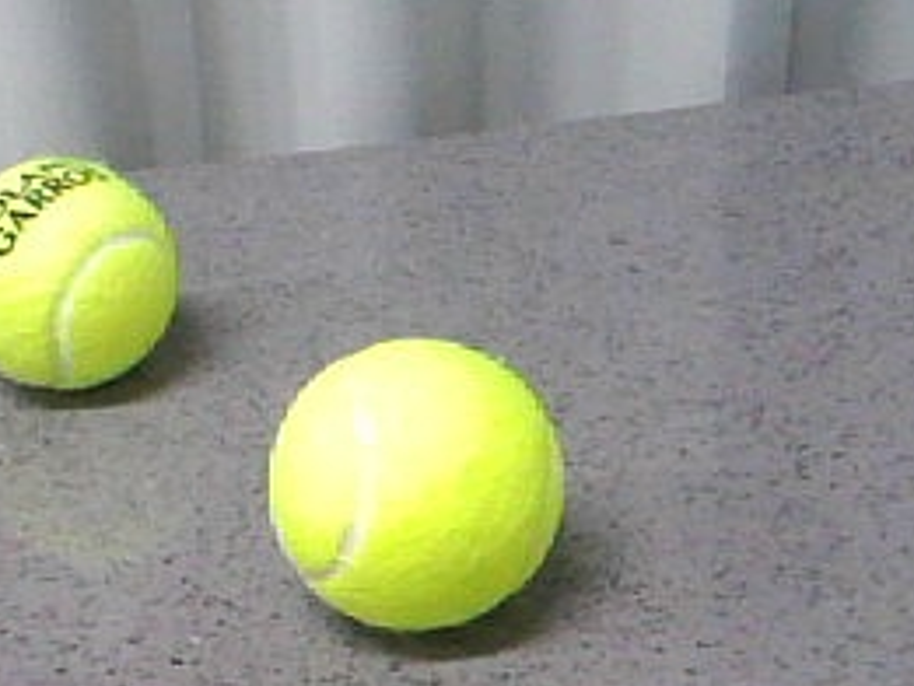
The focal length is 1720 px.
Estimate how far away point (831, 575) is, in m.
0.404
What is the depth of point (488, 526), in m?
0.371
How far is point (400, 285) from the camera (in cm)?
55.1
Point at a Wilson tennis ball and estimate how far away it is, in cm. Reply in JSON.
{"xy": [57, 253], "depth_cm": 47.7}
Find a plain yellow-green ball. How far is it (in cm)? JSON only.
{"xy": [418, 456], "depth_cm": 36.8}
